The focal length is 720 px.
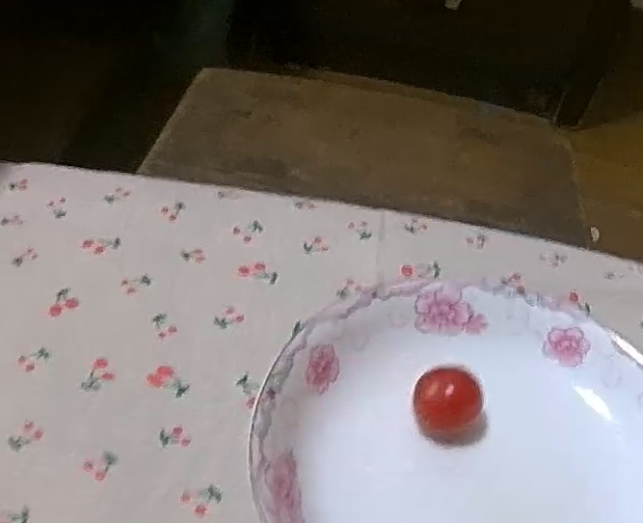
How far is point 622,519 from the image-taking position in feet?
0.84

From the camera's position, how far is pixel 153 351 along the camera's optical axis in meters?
0.31

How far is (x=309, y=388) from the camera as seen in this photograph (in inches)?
10.75

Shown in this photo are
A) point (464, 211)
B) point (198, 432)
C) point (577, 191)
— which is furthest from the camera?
point (577, 191)

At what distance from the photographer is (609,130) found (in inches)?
43.49

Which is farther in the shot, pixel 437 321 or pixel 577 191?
pixel 577 191

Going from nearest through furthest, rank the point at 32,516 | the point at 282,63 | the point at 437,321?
the point at 32,516, the point at 437,321, the point at 282,63

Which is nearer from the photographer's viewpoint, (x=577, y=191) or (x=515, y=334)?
(x=515, y=334)

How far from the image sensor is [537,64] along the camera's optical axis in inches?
39.96

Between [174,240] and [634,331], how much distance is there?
0.795ft

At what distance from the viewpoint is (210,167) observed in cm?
43.1

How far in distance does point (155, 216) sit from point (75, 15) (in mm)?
268

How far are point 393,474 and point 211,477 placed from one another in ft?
0.23

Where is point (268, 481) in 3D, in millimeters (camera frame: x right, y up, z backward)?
(-18, -72, -230)

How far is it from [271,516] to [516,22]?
922mm

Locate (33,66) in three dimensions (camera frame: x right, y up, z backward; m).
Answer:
(-0.206, 0.146, -0.476)

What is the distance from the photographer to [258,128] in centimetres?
47.1

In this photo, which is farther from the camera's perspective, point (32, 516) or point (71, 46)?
point (71, 46)

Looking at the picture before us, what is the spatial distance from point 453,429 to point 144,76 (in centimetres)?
59.7

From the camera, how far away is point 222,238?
367 millimetres

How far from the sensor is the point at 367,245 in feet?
1.22

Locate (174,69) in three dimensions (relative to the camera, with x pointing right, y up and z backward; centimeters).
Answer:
(-18.1, 23.8, -85.3)

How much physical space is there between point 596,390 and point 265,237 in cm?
18.0
